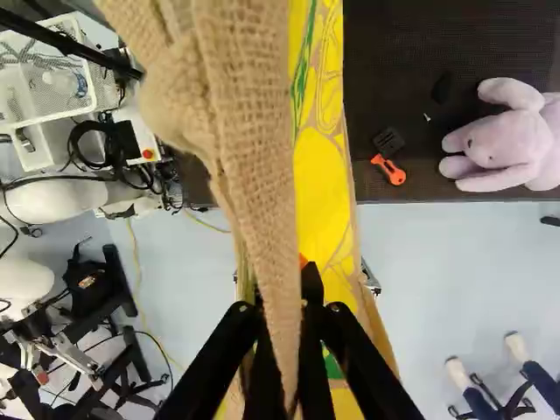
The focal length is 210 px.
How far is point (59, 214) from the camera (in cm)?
49.2
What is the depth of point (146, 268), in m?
1.42
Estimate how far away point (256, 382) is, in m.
0.09
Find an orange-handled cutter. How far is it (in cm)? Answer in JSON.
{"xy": [388, 170], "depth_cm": 53.0}
